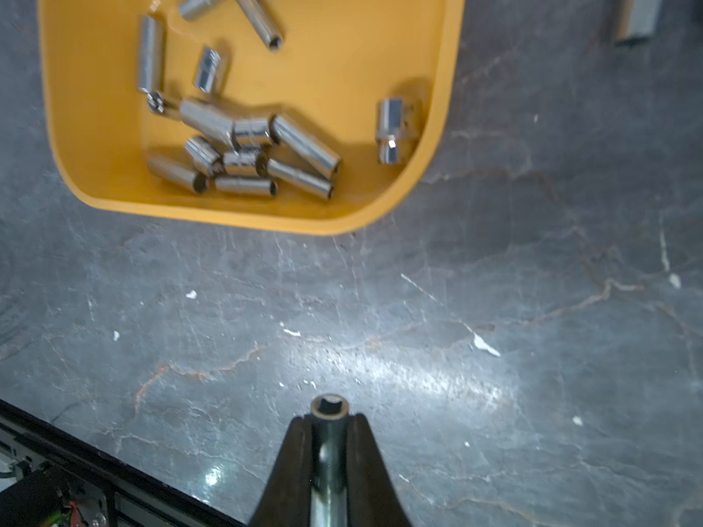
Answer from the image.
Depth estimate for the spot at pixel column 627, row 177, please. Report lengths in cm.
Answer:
14.8cm
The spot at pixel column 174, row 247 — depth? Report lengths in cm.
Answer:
24.1cm
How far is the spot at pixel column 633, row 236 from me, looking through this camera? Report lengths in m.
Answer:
0.150m
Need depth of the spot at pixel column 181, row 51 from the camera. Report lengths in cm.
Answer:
21.0cm
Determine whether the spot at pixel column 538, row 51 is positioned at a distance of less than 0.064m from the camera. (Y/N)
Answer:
N
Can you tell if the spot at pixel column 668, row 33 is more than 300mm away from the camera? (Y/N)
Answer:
N
